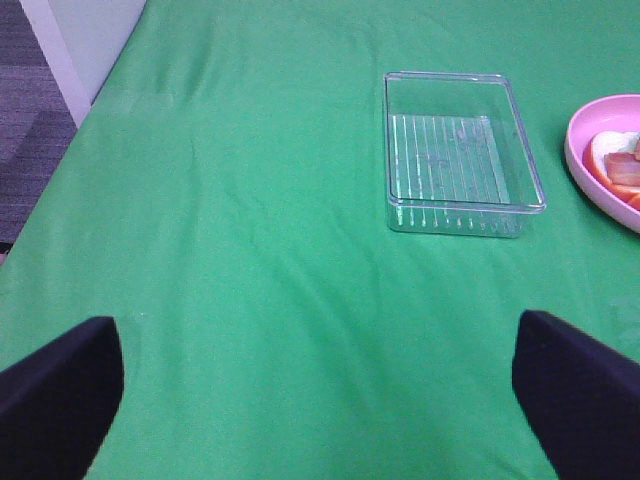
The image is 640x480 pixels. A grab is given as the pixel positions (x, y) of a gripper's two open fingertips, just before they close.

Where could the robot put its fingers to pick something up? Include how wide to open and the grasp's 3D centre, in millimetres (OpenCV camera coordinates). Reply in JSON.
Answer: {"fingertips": [[482, 136], [532, 137]], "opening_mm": 50, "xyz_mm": [196, -84, 514]}

